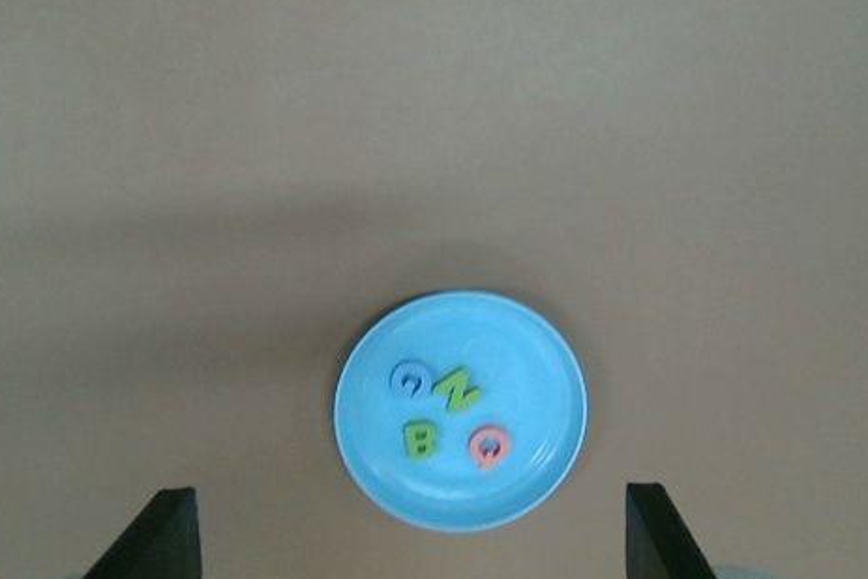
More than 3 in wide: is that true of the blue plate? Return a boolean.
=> True
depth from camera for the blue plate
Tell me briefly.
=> Estimated at 22.8 in.
